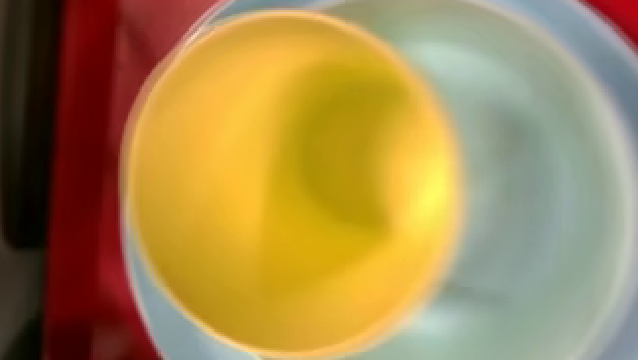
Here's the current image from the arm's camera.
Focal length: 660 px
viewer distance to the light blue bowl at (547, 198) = 21 centimetres
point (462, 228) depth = 22 centimetres
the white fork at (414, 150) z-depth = not in frame
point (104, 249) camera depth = 27 centimetres
